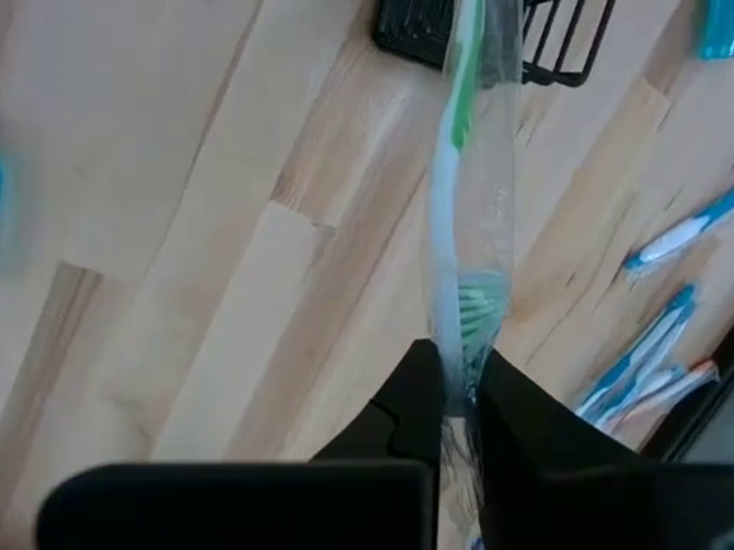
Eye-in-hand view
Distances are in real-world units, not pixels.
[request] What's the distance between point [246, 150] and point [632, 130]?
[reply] 25.2 centimetres
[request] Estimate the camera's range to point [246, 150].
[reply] 28.3 centimetres
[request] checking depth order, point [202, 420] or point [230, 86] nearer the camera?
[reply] point [230, 86]
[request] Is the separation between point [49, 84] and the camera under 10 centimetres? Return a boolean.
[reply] false
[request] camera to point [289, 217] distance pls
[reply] 30.1 centimetres
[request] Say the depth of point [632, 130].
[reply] 32.4 centimetres
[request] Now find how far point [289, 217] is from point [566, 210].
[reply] 18.8 centimetres
